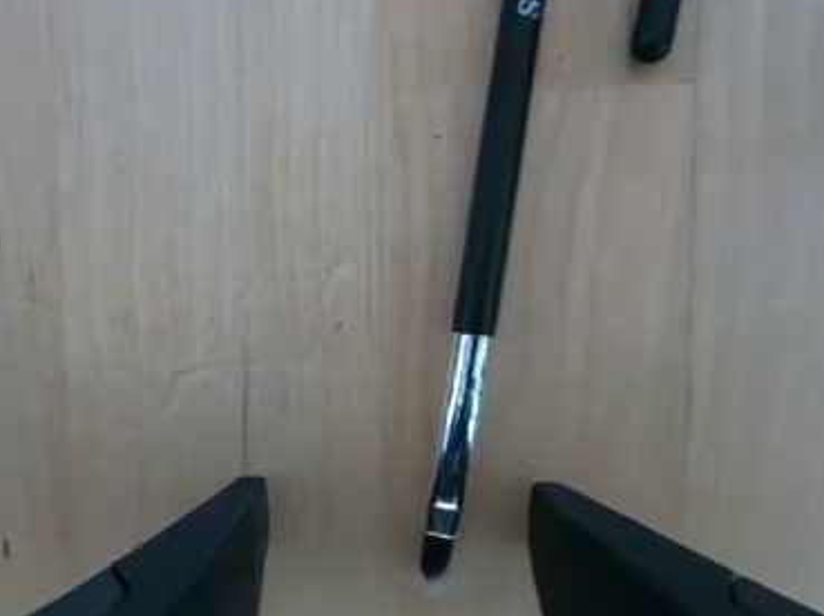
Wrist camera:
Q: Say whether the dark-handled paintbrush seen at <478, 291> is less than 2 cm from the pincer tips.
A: No.
